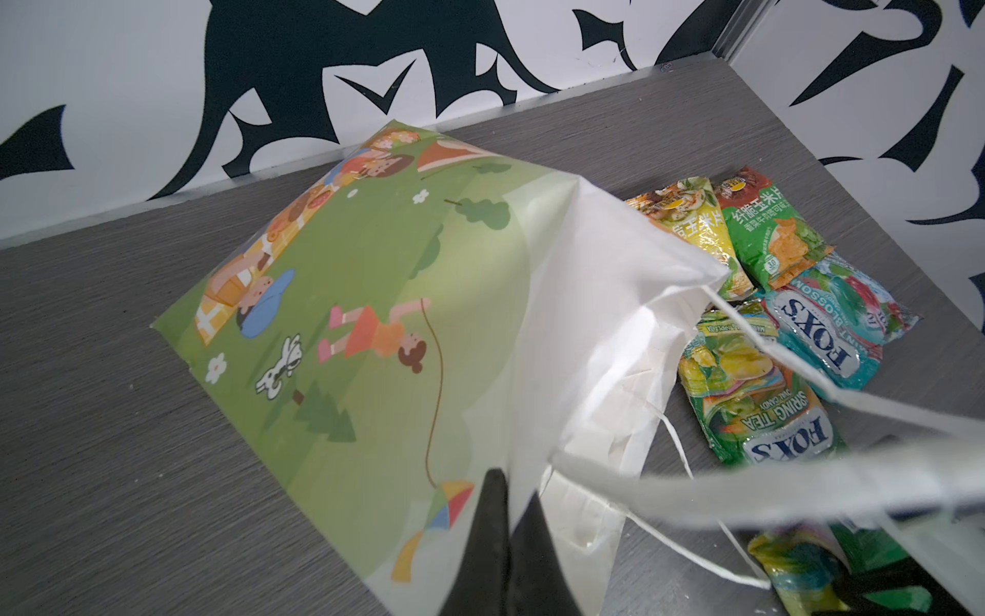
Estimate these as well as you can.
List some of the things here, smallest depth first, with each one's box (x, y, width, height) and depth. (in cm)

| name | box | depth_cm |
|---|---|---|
| teal Fox's candy bag | [679, 301, 164, 164] | 30.5 |
| yellow snack packet | [626, 177, 129, 124] | 34.9 |
| teal Fox's candy bag | [763, 254, 157, 135] | 35.8 |
| green snack packet | [716, 166, 118, 123] | 37.5 |

